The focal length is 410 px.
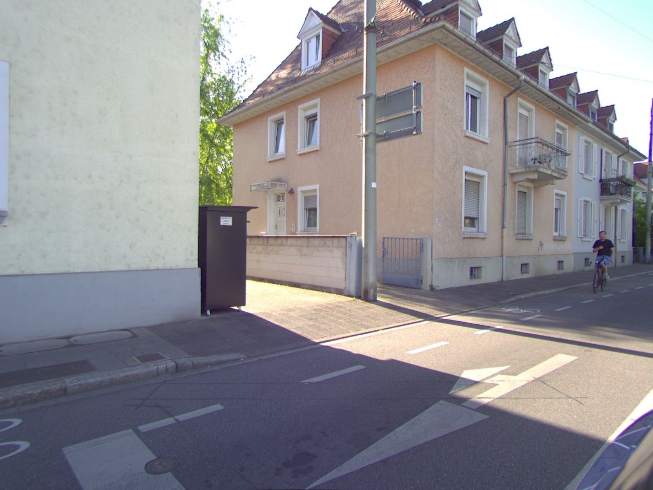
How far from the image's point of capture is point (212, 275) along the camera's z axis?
7.28 m

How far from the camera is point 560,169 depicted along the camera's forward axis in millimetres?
16545

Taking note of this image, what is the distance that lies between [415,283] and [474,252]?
2.96 m

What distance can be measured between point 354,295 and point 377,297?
0.53 meters

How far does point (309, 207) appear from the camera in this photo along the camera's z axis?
16.9 m

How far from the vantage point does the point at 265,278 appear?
12.8 m

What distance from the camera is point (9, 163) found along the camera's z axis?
16.9 feet

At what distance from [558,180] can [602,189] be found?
23.3ft

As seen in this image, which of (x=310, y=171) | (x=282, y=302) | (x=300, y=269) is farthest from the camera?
(x=310, y=171)

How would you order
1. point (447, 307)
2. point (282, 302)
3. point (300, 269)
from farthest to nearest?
point (300, 269)
point (447, 307)
point (282, 302)

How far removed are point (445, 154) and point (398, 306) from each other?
18.7 feet

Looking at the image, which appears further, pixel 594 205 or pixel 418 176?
pixel 594 205

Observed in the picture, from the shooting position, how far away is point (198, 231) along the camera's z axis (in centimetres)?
745

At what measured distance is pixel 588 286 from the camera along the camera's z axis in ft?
49.3

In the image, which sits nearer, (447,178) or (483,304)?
(483,304)

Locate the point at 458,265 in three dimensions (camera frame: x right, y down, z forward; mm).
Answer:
(4213, 617, 13283)

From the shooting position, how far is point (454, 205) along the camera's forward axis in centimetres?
1312

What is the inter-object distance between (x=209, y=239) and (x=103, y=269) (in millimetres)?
1875

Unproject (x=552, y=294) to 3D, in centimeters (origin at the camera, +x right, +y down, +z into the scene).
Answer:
(658, 140, 1236)

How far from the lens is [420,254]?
12580 millimetres

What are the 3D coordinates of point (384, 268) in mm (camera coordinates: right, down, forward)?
(1841, 742, 13200)

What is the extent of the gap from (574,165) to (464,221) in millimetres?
11183

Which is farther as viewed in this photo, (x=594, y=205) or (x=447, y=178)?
(x=594, y=205)
